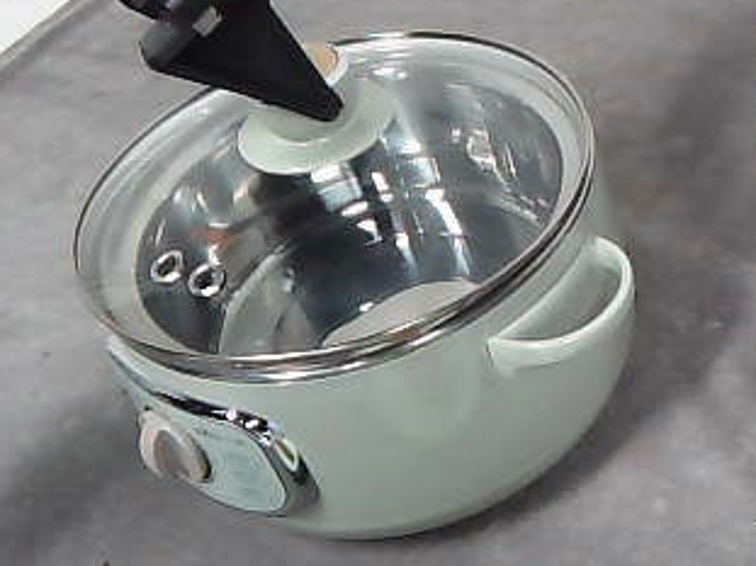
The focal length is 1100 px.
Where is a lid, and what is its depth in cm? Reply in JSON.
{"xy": [258, 241], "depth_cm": 59.5}
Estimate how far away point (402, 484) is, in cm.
47.9
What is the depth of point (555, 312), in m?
0.464
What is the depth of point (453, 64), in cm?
56.8
